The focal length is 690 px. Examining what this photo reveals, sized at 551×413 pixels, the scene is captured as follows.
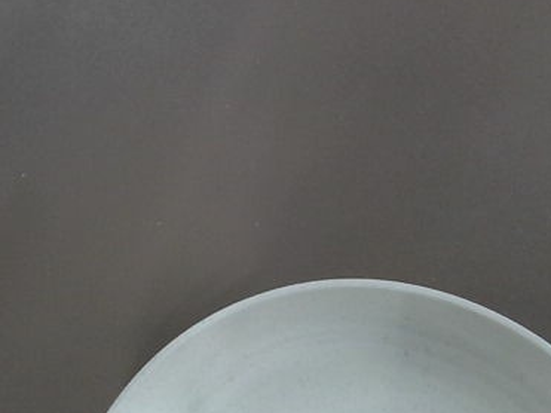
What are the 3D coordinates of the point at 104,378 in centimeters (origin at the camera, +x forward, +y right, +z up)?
(27.5, -7.0, -7.0)

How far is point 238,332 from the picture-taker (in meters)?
0.242

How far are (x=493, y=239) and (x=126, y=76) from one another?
182mm

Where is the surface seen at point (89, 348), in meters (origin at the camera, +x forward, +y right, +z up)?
(0.281, -0.077, -0.059)

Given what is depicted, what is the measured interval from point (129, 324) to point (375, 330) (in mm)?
104

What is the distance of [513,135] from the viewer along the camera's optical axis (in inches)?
10.33

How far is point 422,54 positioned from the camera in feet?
0.935

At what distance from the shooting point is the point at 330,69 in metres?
0.295

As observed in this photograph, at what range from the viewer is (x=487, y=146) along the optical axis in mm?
264

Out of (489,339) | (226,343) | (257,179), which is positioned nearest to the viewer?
(489,339)

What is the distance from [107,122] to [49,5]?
3.30 inches

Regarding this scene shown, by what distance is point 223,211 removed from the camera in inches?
11.26

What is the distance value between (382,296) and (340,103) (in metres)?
0.092

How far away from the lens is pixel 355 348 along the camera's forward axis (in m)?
0.241

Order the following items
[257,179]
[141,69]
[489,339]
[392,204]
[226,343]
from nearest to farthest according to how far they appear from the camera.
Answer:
[489,339], [226,343], [392,204], [257,179], [141,69]

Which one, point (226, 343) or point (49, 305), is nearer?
point (226, 343)

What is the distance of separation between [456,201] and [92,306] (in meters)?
0.154

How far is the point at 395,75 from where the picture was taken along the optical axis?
0.285 metres

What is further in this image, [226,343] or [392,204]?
[392,204]

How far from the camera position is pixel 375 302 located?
0.234m

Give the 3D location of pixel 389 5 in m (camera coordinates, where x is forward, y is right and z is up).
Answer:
(0.297, 0.048, 0.085)

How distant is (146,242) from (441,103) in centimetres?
13.4

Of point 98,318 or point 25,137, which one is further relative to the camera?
point 25,137
